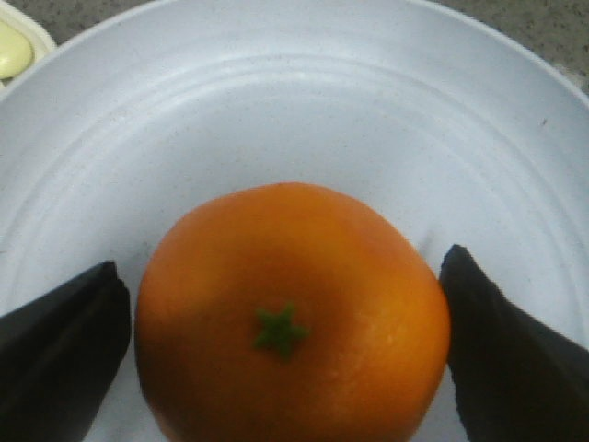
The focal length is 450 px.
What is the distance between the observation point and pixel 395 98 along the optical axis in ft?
0.534

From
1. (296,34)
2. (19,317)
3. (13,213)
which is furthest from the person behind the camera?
(296,34)

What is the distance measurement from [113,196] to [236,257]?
3.46 inches

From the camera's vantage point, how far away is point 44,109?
0.143 metres

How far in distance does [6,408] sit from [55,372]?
0.037 ft

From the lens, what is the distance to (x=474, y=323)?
0.089 m

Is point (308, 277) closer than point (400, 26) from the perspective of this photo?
Yes

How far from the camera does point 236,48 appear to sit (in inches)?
6.32

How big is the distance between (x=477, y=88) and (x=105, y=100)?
0.411ft

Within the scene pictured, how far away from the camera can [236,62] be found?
16.2cm

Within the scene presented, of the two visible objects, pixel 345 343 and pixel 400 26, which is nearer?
pixel 345 343

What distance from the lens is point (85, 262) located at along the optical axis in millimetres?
148

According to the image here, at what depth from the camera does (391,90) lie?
163 mm

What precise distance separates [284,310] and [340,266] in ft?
0.044

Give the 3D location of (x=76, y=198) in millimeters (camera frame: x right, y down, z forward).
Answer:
(-73, -1, 151)

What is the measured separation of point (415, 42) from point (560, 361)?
0.390 feet

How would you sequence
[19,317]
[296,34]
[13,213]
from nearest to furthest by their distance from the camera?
[19,317]
[13,213]
[296,34]

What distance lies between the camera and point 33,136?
14.2 centimetres

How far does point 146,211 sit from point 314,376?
0.098m

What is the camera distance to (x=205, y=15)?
0.154 metres

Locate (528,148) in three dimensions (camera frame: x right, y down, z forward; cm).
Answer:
(7.7, -1.7, 15.0)

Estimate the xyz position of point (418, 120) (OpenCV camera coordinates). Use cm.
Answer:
(4.4, -2.9, 16.1)

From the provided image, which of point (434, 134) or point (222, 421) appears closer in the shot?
point (222, 421)
